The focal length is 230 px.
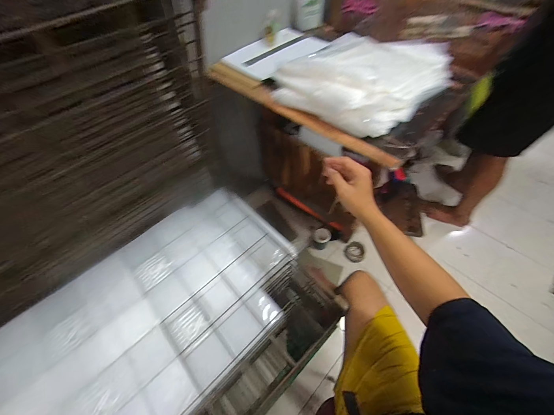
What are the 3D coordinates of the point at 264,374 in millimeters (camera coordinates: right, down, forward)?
(-50, 654, 911)

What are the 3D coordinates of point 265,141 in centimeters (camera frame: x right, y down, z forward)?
(-5.6, -31.5, 111.9)

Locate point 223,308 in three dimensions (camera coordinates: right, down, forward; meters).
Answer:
(-0.151, 0.286, 0.660)

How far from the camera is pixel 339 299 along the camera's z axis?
62.8cm

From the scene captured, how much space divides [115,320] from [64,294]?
0.196 meters

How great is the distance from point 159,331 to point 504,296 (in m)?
1.340

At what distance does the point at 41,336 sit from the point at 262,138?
1.002 meters

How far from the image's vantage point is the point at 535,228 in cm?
109.9

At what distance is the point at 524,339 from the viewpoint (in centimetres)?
94.0

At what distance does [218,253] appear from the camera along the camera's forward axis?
0.754 m

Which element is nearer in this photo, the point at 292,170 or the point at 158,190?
the point at 158,190

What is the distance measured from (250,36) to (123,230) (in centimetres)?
78.4

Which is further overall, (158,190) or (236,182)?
(236,182)

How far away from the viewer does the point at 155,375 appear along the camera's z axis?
22.28 inches

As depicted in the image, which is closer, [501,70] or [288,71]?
[288,71]

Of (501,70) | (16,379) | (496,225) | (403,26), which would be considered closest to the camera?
(16,379)

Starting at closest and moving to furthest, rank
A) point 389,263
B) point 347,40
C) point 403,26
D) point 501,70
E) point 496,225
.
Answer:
point 389,263
point 403,26
point 347,40
point 501,70
point 496,225

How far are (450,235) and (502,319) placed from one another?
15.11 inches

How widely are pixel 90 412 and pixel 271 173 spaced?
1.044 meters

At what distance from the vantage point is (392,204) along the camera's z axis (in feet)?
4.200

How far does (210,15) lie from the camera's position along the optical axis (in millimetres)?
766

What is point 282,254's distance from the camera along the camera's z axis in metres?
0.747

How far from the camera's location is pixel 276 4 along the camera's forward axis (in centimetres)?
89.6
